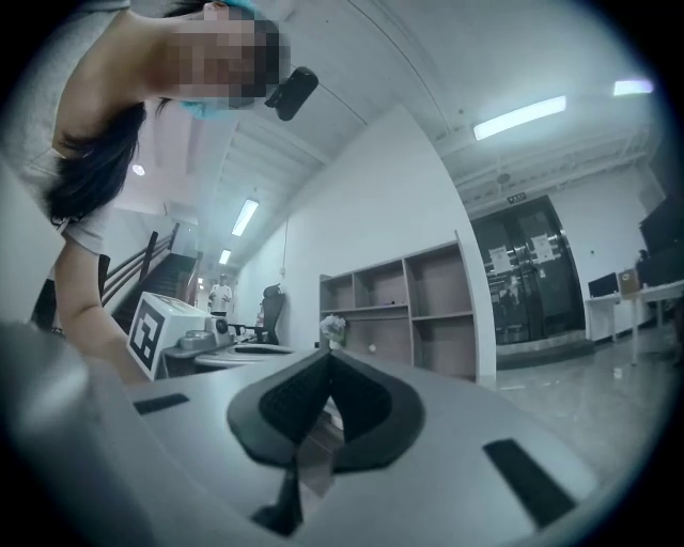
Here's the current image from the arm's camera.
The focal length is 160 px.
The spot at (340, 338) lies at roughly 0.8 m from the camera.
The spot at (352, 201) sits 1.2 m from the camera.
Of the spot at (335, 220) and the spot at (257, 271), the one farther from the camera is the spot at (257, 271).
